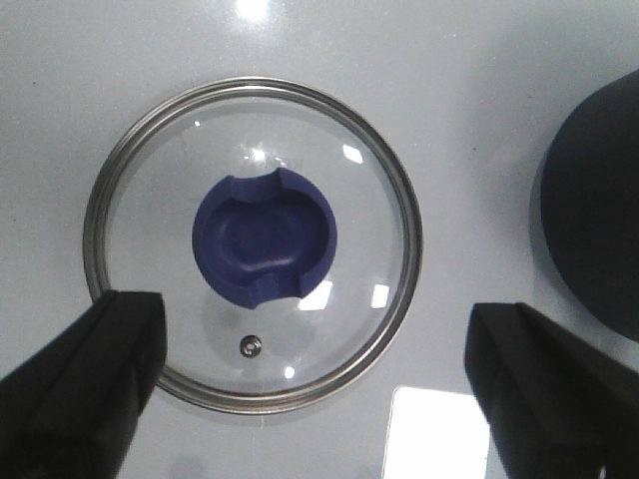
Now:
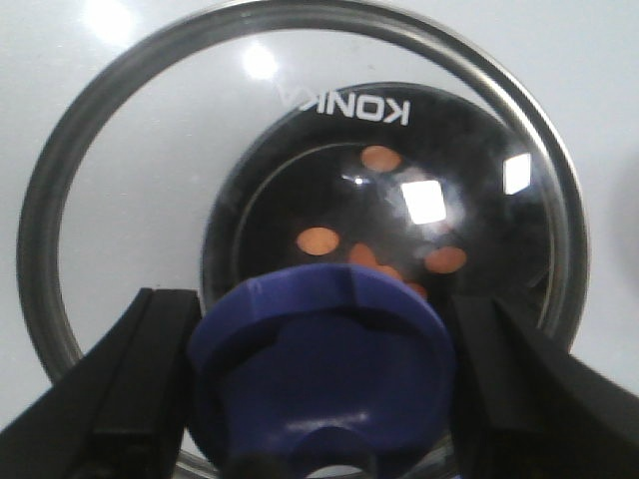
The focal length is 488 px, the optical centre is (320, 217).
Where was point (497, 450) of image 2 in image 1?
on the gripper
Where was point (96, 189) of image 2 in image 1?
[446, 35]
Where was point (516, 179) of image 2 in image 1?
out of view
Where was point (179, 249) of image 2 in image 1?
[497, 126]
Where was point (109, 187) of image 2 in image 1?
[458, 39]
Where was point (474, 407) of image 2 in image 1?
on the gripper
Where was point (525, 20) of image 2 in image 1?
out of view
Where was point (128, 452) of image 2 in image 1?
on the gripper
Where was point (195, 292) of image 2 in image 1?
on the gripper
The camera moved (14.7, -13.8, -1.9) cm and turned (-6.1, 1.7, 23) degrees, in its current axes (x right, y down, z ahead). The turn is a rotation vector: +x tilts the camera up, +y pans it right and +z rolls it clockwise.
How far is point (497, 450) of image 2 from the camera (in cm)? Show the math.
Same point in image 1: it moves with the camera, so can't triangulate
Depth by eye ≈ 7.7 cm
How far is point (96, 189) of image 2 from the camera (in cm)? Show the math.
Same point in image 1: (446, 35)
Lens distortion: small
Corrected for the turn = (446, 35) rotated by (6.1, -1.7, -23) degrees = (342, -59)
Shift in y = -59 − 189 = -248 px
Pixels from centre = -59 − 217 = -276 px
Depth = (focal length × move down − pixels from centre × move ahead) ÷ shift = (488 × (-13.8) − (-276) × (-1.9)) ÷ (-248) = (-6734.4 − 524.4) ÷ (-248) = -7258.8 ÷ (-248) = 29.3 cm
